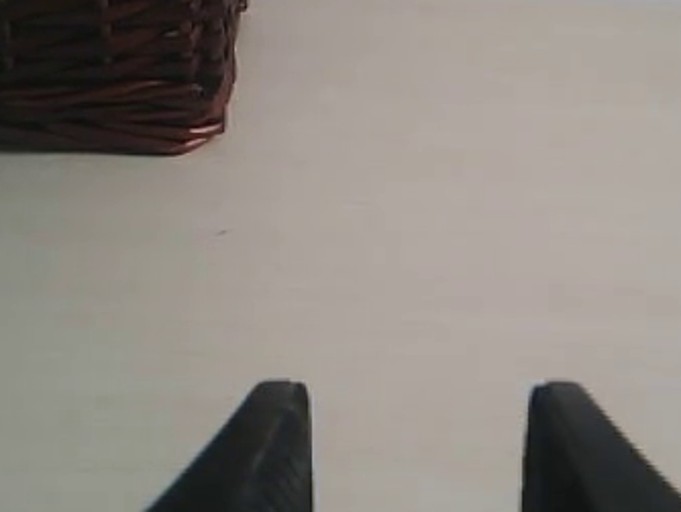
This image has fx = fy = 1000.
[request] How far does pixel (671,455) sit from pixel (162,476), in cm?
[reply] 17.8 cm
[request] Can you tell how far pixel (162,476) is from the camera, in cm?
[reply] 35.0 cm
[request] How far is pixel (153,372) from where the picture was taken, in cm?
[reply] 38.9 cm
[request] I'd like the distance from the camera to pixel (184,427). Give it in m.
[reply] 0.367 m
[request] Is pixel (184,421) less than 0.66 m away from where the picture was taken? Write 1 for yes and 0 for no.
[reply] 1
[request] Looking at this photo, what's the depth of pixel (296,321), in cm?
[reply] 41.4 cm
